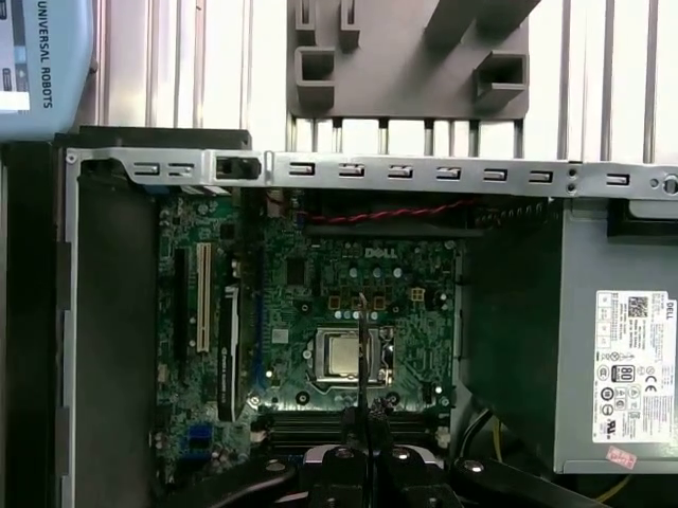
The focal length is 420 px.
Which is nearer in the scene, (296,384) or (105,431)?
(105,431)

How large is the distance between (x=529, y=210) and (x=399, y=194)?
92mm

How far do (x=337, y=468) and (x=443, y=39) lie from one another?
1.147ft

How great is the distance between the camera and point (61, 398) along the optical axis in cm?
18.9

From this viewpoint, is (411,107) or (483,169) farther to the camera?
(411,107)

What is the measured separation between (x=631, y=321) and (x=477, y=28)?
0.272 m

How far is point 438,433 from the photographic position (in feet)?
1.125

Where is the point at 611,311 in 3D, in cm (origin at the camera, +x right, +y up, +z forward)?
(13.8, -2.6, 20.9)

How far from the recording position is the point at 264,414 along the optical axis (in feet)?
1.130

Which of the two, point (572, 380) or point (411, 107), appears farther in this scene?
point (411, 107)

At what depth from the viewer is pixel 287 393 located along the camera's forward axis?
34.6cm

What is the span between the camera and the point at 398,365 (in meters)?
0.350

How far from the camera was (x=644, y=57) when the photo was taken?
36.6 cm

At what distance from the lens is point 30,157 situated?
182 millimetres

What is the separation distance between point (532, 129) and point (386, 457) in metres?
0.340

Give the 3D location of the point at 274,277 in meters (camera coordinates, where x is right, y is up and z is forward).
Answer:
(-0.051, -0.015, 0.345)

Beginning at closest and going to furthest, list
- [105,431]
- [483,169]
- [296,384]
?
[483,169] → [105,431] → [296,384]

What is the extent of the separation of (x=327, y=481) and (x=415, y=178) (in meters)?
0.133

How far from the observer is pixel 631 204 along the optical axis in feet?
0.646

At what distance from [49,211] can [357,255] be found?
21.7cm

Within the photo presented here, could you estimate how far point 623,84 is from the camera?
0.366 m

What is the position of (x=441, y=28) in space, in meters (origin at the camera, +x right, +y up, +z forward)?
(0.082, 0.184, 0.331)

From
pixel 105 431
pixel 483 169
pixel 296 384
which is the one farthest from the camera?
pixel 296 384
